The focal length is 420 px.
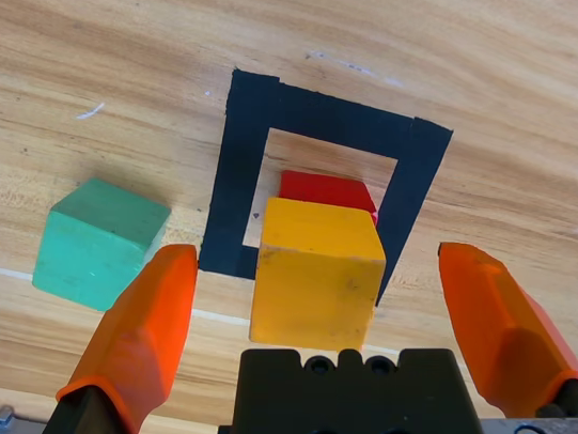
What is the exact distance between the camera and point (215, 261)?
0.222 meters

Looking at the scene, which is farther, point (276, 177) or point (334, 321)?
point (276, 177)

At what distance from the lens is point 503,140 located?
19.3cm

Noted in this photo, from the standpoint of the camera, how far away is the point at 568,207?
0.677ft

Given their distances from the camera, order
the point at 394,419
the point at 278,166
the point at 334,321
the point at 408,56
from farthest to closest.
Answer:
the point at 278,166, the point at 408,56, the point at 334,321, the point at 394,419

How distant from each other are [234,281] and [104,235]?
7.7cm

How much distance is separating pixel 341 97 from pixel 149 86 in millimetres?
84

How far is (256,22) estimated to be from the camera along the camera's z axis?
176 mm

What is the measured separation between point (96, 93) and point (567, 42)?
20.4 cm

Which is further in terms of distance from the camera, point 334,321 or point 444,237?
point 444,237

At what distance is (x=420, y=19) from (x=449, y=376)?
0.151 metres

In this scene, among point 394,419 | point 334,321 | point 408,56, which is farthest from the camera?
point 408,56

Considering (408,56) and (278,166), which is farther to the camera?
(278,166)

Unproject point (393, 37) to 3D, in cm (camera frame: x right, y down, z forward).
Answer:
(4.4, -7.5, 17.7)

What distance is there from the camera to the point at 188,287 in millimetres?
132

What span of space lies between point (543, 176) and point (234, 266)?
16.1 centimetres

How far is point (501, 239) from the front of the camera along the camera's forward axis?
0.704 ft

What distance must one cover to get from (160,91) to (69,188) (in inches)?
2.67

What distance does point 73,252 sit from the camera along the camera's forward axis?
6.86 inches

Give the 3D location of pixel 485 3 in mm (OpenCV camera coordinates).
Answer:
(80, -87, 171)

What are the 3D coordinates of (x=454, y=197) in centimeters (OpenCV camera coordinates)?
(8.2, -1.0, 20.5)

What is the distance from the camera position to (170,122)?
0.632ft

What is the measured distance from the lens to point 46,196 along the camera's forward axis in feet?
0.684
